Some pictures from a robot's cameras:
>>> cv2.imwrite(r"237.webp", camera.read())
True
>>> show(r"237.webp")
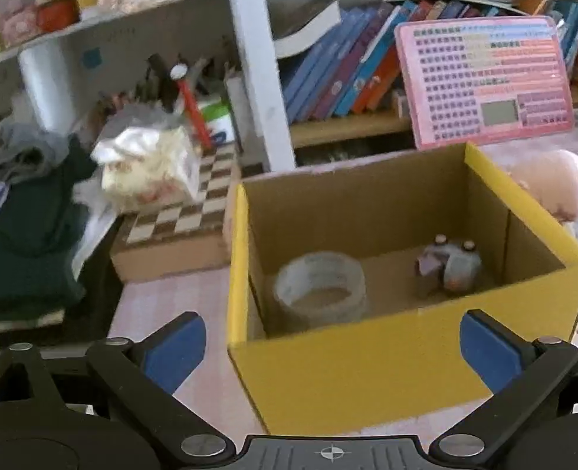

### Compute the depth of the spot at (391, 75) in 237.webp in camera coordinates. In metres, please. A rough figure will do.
0.70

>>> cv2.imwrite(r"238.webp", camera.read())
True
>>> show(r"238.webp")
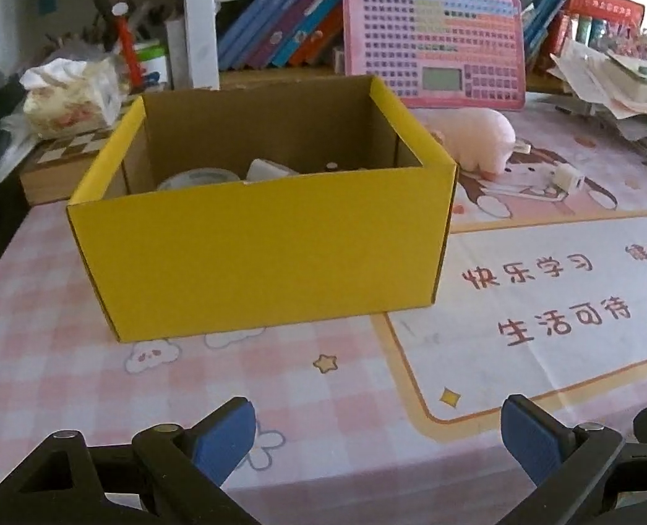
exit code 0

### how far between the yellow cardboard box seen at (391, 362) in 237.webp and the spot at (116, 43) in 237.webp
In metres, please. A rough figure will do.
0.87

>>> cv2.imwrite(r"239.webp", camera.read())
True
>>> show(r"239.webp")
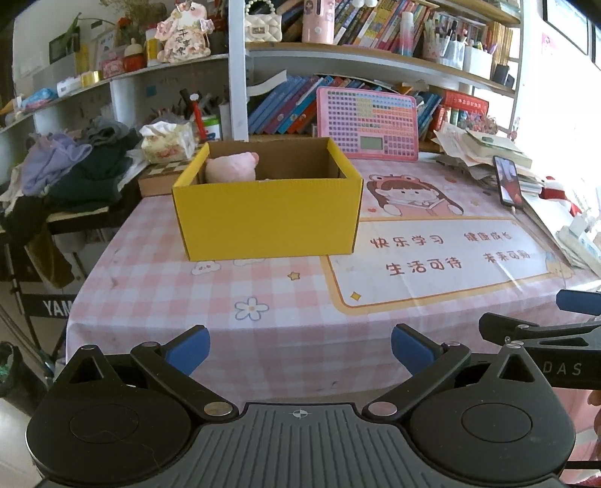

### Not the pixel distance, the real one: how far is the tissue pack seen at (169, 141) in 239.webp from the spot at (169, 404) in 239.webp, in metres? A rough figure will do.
0.64

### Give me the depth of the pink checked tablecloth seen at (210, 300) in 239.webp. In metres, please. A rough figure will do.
0.33

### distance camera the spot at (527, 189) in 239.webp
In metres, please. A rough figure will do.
0.64

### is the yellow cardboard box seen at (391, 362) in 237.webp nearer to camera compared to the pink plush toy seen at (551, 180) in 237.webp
Yes

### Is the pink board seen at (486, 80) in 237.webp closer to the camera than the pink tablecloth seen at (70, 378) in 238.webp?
No

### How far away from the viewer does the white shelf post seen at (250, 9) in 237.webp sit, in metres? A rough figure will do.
0.56

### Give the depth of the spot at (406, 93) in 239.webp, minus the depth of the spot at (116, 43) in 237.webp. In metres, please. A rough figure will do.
-0.11

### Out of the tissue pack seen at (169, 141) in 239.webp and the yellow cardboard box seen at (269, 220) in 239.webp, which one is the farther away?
tissue pack

